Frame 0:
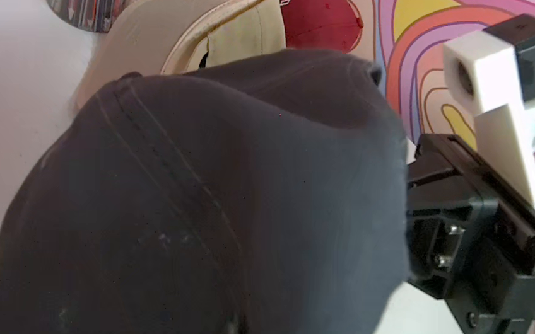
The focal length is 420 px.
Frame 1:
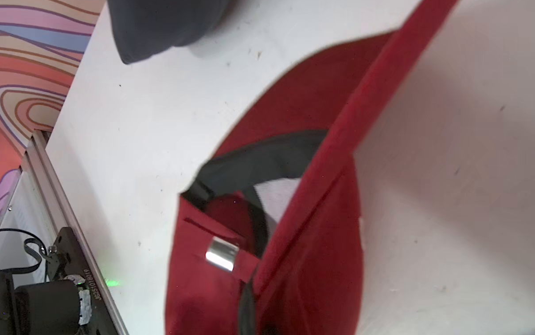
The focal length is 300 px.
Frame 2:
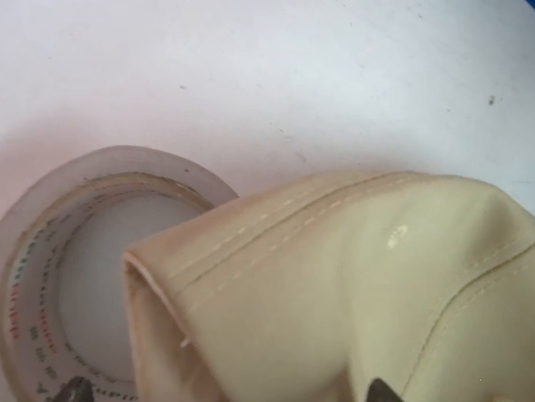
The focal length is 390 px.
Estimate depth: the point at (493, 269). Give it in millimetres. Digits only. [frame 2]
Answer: 167
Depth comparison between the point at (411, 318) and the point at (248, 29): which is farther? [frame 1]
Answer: point at (248, 29)
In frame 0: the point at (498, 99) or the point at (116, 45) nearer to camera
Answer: point at (498, 99)
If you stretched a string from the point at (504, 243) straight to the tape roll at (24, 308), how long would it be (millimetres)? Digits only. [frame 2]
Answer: 181
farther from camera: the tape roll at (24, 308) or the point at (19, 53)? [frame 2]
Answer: point at (19, 53)
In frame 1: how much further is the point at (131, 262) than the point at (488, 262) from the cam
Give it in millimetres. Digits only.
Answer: 161
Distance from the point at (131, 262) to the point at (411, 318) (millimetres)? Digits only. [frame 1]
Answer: 276
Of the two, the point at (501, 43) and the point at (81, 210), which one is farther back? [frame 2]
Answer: point at (501, 43)
